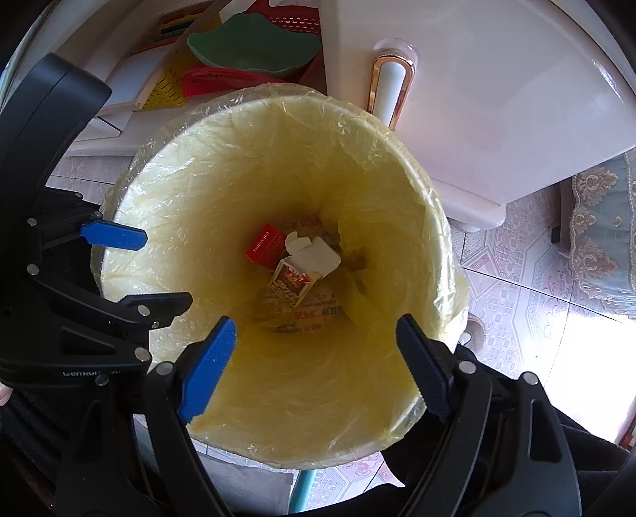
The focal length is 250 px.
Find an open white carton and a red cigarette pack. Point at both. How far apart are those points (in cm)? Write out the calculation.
Open white carton: at (314, 255), depth ≈ 35.1 cm
Red cigarette pack: at (264, 243), depth ≈ 33.6 cm
Gap in the image plane ≈ 7.1 cm
Depth gap = 35.1 - 33.6 = 1.5 cm
Straight-line distance = sqrt(gap in the image plane^2 + depth gap^2) = sqrt(7.1^2 + 1.5^2) = 7.3 cm
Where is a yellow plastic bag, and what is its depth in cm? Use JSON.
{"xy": [199, 167], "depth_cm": 17.2}
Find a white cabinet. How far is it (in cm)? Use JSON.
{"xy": [497, 100], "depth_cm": 11.6}
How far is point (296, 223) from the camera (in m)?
0.358
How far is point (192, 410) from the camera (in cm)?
6.1
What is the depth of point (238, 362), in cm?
22.0
